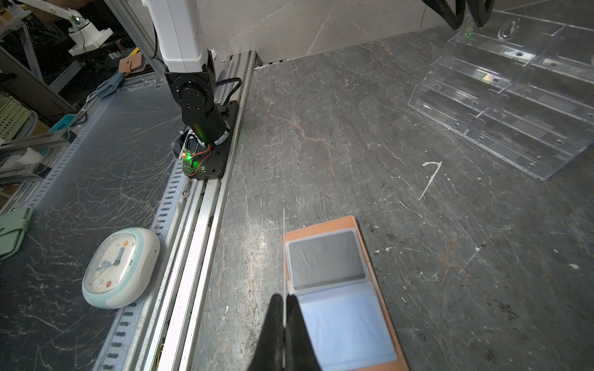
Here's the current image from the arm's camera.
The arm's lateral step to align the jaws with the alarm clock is 22.7 centimeters to the left.
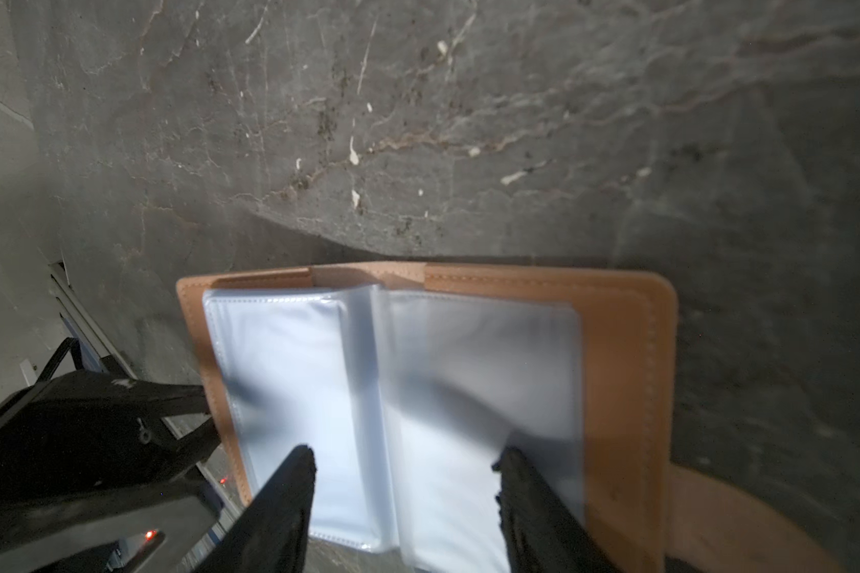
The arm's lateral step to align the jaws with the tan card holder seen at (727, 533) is 6.8 centimeters to the right.
